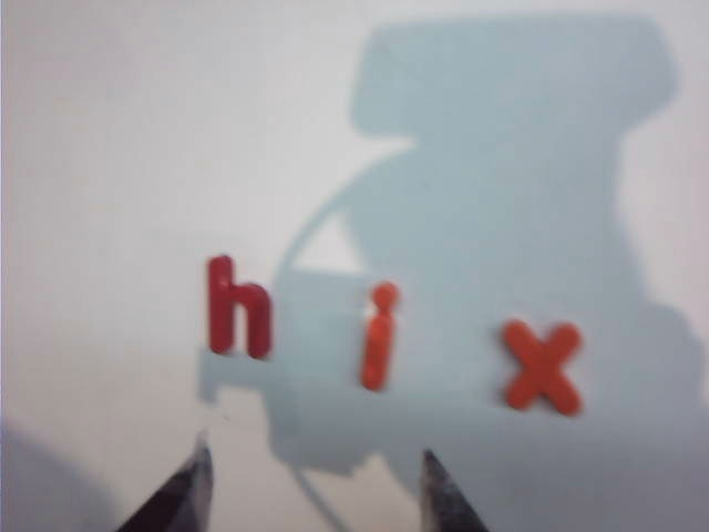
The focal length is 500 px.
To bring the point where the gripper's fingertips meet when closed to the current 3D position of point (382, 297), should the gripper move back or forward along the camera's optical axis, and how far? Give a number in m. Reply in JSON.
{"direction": "forward", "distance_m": 0.054}

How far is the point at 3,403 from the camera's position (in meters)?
0.200

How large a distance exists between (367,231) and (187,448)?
0.331 ft

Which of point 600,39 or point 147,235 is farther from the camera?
point 147,235

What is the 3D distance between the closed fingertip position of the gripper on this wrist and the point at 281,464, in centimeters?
8.0

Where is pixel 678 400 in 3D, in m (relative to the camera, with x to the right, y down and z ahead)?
(0.084, 0.036, 0.134)

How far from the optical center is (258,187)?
0.160 m

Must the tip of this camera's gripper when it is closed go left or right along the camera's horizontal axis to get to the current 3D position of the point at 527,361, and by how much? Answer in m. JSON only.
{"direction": "right", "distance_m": 0.055}

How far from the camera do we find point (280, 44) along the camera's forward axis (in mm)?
153

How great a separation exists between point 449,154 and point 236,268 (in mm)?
77

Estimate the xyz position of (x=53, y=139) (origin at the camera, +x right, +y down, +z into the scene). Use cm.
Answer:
(-10.8, -4.4, 17.9)

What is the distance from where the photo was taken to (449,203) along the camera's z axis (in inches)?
5.69

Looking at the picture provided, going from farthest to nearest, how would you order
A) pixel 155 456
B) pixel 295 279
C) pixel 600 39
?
1. pixel 155 456
2. pixel 295 279
3. pixel 600 39

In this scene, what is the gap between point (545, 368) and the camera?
137mm

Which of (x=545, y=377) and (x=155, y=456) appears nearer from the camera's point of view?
(x=545, y=377)

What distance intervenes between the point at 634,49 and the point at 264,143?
0.345 feet

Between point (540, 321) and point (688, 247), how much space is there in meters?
0.041

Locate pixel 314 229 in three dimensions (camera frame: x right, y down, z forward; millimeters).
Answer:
(-15, -11, 156)

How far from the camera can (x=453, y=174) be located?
14.3 centimetres

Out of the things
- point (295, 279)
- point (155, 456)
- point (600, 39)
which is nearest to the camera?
point (600, 39)

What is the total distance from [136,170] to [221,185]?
0.032m

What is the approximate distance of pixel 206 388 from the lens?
0.173 m

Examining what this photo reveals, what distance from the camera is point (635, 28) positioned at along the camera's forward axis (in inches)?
5.02

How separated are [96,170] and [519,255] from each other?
143 millimetres

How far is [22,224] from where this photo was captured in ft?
0.613

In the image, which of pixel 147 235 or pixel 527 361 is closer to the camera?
pixel 527 361

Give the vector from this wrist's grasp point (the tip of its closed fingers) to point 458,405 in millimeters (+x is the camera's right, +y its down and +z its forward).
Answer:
(38, 5, 54)
